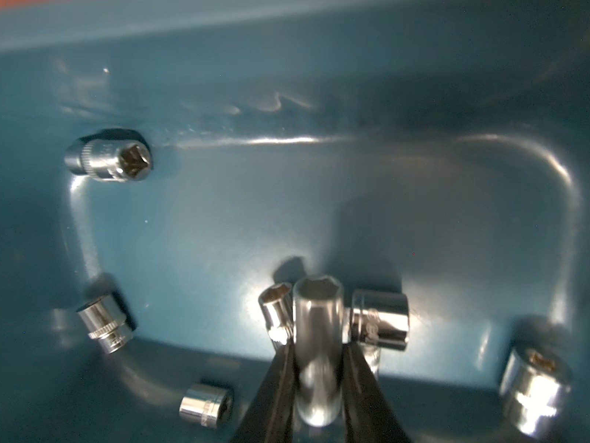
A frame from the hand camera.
<question>From the camera's viewpoint, should the long chrome cylindrical socket @ <318, 308> be moved left or right to close the sideways gap to the short socket @ <102, 316>?</question>
<answer>left</answer>
<question>Suppose each object is pasted where the other one was. Is the short socket @ <102, 316> now to the left or right of the long chrome cylindrical socket @ <318, 308>?</question>
<answer>right</answer>
